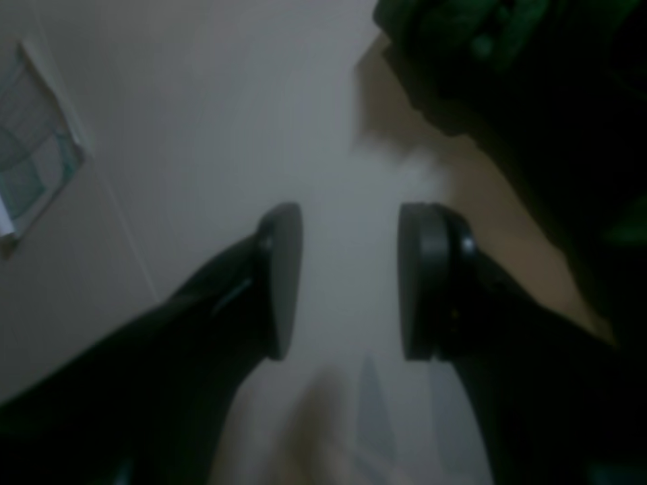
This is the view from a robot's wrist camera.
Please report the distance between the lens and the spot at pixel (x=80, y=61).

271 millimeters

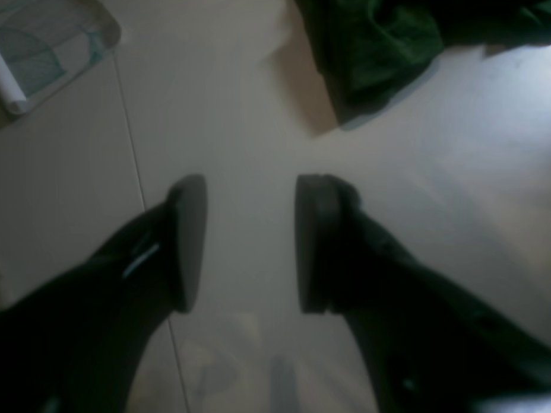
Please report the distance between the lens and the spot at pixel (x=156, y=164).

207 millimeters

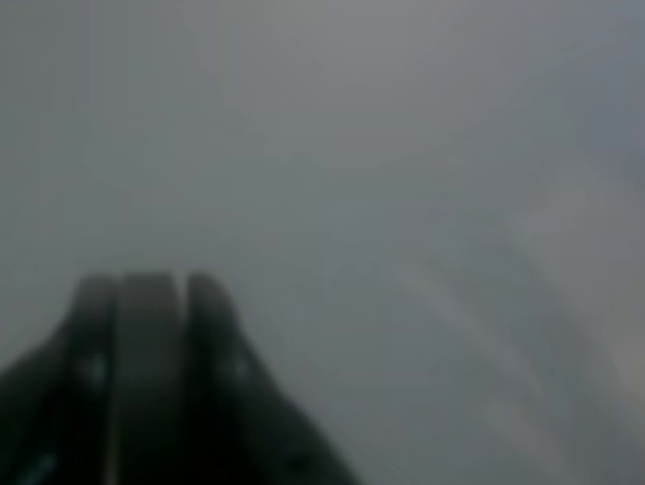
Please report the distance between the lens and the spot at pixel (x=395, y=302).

193 millimeters

